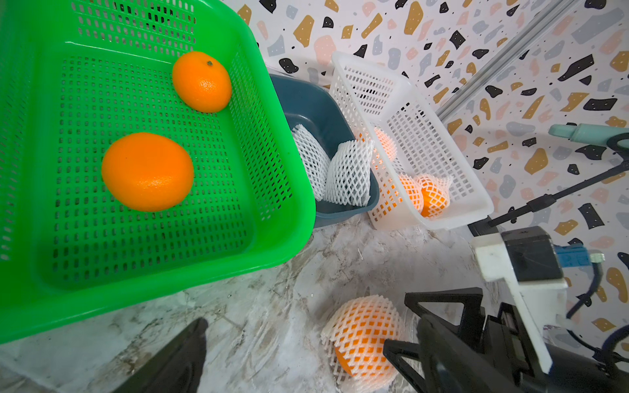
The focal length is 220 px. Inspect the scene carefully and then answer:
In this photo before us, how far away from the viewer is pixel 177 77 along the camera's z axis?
0.286 m

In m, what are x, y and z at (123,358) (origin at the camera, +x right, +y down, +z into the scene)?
(-0.156, 0.121, 0.183)

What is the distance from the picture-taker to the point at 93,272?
195mm

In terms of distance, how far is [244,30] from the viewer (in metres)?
0.302

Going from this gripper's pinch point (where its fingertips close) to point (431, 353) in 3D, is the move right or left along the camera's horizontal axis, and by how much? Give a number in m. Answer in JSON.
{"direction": "right", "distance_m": 0.046}

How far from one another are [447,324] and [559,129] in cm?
45.1

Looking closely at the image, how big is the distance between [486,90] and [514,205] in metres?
0.321

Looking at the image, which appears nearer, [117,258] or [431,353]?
[431,353]

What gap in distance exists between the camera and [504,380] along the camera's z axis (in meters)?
0.062

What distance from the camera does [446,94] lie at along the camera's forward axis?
0.687m

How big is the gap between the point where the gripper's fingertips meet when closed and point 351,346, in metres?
0.159

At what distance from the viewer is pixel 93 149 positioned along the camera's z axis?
0.238 meters

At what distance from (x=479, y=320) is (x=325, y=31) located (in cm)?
52.9

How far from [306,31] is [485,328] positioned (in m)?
0.538

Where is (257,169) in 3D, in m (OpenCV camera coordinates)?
(-0.068, -0.042, 0.283)

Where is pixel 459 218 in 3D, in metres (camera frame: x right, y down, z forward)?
(0.223, 0.020, 0.330)

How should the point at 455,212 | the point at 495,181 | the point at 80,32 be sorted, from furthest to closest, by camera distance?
the point at 495,181 → the point at 455,212 → the point at 80,32

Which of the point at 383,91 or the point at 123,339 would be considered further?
the point at 383,91

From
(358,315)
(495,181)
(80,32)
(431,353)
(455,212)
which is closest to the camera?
(431,353)

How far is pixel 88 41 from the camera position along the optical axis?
276 millimetres

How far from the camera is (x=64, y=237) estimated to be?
0.196 m

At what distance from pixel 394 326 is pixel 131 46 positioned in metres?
0.471

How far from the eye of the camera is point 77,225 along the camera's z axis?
20.4 centimetres

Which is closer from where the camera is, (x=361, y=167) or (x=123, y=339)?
(x=123, y=339)

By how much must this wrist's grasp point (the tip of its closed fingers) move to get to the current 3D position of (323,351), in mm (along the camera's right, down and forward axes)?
(15, 112, 164)

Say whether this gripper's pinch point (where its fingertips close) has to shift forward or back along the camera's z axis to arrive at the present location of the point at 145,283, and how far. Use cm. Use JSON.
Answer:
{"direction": "forward", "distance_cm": 4.5}

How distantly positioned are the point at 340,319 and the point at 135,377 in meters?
0.216
